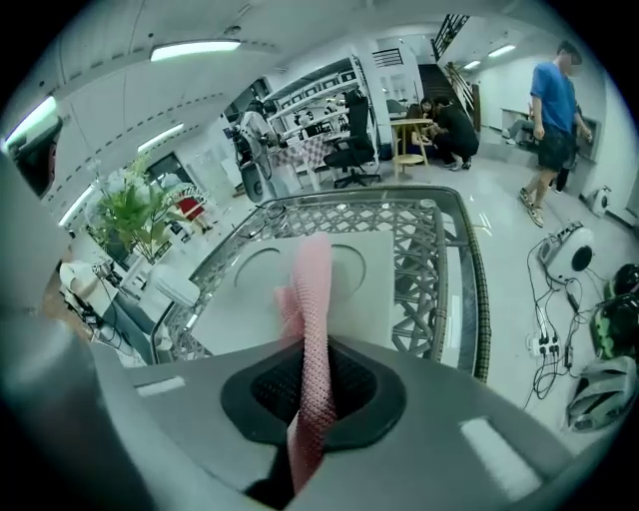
Which of these is closer to the viewer: the surface at (213,155) or the surface at (398,240)?
A. the surface at (398,240) B. the surface at (213,155)

A. the surface at (398,240)

Could you check which is nearer to the camera, the surface at (237,196) or the surface at (330,175)?
A. the surface at (237,196) B. the surface at (330,175)

B. the surface at (330,175)

Is the surface at (426,252) less than 0.5 m out from the lens?
A. Yes B. No

A. Yes

Does the camera see the surface at (268,155) from a shorter distance than the surface at (333,230)?
A. Yes B. No

B. No

